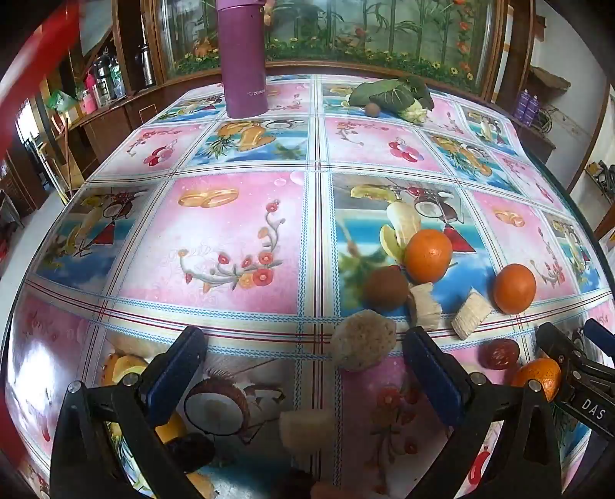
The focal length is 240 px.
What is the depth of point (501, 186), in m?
0.211
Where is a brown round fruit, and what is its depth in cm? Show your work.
Position in the image: (386, 287)
Endpoints: (381, 267), (389, 311)
Size in the image = √((389 - 381)² + (311 - 267)²) = 45 px
Real size ≈ 2.2 cm
Depth = focal length · real size / size in the image = 240 · 2.2 / 45 = 11.7 cm
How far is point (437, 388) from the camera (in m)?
0.070
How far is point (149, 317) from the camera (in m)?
0.117
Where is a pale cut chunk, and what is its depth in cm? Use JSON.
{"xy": [471, 320], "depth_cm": 9.6}
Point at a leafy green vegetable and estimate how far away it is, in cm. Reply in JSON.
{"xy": [392, 96], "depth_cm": 28.2}
